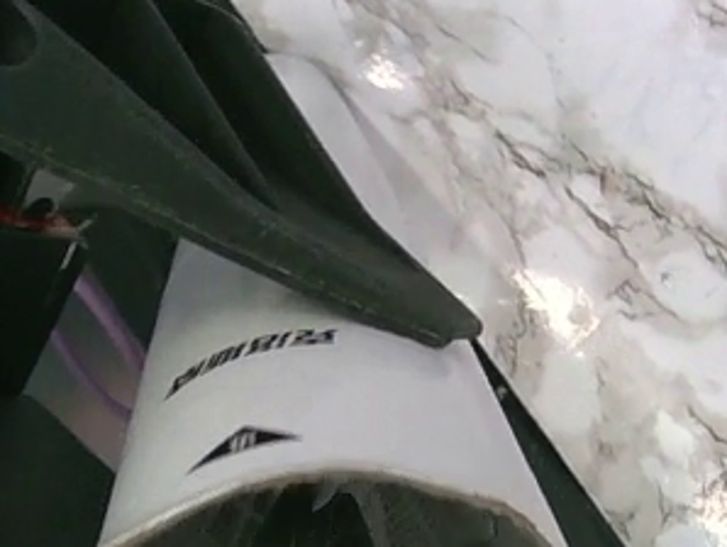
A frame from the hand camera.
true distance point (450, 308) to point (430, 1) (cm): 33.8
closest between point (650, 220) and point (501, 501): point (501, 501)
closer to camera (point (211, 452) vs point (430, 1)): point (211, 452)
